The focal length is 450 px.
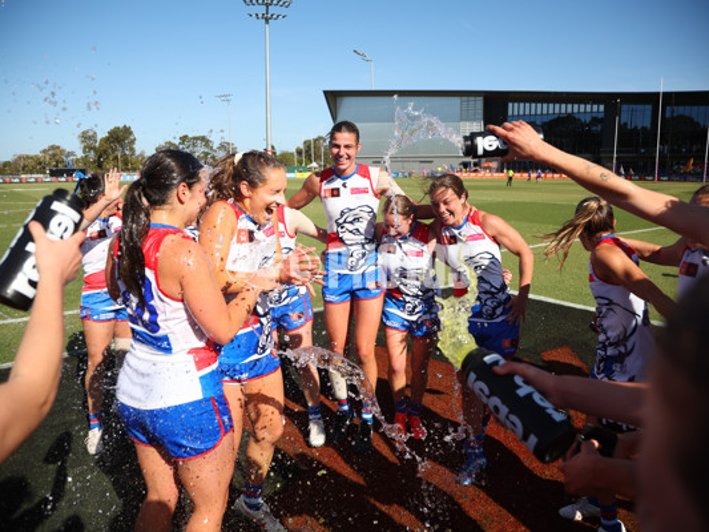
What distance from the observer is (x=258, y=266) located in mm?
3360

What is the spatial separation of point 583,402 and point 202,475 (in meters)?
1.83

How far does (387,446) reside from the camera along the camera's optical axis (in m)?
4.20

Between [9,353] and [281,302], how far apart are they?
4373 mm

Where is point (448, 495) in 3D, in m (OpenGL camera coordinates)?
(0.73, -1.78, -3.50)

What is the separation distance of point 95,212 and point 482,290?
3.29 meters

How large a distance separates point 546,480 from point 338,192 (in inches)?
126

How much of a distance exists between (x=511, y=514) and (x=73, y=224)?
338 centimetres

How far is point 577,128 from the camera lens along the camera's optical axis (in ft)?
234

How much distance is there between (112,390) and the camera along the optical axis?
506cm

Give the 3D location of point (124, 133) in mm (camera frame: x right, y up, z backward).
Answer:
(-4410, 2536, -8595)

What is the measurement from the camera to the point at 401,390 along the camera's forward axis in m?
4.37

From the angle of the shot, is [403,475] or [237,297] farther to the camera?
[403,475]

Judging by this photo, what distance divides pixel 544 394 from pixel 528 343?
4.87 m

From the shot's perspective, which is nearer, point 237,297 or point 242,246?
point 237,297

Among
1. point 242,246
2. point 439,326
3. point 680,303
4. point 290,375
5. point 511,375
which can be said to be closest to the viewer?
point 680,303

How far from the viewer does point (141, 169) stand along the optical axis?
2408mm

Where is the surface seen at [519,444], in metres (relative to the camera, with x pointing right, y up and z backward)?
(1.54, -1.67, -4.22)

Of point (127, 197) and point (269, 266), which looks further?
point (269, 266)

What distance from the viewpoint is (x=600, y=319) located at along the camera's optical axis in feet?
11.6

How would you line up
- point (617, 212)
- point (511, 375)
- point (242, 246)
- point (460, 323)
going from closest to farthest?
1. point (511, 375)
2. point (460, 323)
3. point (242, 246)
4. point (617, 212)

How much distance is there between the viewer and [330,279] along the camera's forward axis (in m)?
4.47

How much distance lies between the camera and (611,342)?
11.2 ft
